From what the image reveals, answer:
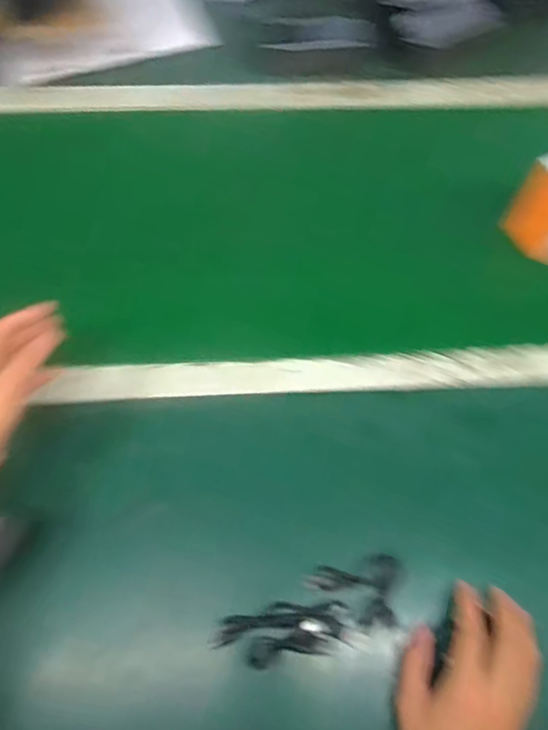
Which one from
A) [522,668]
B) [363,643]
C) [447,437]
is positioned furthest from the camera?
[447,437]

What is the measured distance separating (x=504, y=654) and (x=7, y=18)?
35.08 inches

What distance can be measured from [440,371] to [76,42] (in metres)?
0.656

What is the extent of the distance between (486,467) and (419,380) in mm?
111

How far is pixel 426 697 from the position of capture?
437mm

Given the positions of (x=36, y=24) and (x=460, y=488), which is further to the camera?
(x=36, y=24)

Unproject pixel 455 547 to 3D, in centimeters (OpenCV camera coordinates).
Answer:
(18.0, 18.1, 53.1)

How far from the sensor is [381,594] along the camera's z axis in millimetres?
496

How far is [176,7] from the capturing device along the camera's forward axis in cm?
80.5

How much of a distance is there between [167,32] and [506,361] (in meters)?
0.682

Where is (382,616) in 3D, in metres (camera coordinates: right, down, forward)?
(0.099, 0.230, 0.490)

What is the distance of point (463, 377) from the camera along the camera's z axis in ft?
1.927

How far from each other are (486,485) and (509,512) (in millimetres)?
34

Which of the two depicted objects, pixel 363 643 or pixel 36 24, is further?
pixel 36 24

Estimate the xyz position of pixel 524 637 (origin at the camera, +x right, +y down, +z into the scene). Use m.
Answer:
(0.210, 0.229, 0.449)

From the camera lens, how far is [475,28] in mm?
769

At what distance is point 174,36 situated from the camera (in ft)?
2.661

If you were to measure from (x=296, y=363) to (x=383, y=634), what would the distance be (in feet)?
0.906

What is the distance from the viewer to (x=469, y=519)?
0.530 meters

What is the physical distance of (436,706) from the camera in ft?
1.406

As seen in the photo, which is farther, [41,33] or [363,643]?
[41,33]

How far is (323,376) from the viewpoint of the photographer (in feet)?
1.905

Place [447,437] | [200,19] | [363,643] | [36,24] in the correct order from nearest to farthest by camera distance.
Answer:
[363,643]
[447,437]
[36,24]
[200,19]
